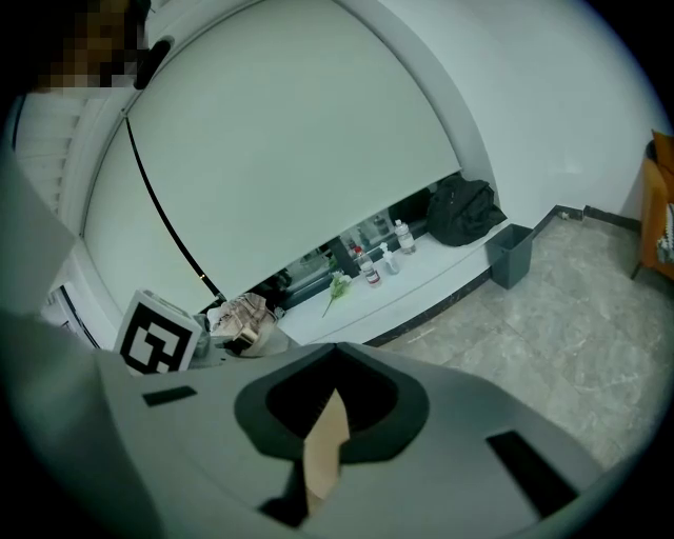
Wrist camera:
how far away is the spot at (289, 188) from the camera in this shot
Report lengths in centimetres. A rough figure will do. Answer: Somewhere near 74 centimetres.
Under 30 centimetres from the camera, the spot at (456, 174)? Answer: nope
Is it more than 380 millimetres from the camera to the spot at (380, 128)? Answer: yep
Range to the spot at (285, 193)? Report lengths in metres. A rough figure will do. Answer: Its depth is about 0.74 metres.
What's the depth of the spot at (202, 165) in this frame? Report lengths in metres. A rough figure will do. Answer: Roughly 0.64 metres.
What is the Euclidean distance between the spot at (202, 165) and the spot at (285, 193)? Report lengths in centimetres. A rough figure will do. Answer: About 54 centimetres.
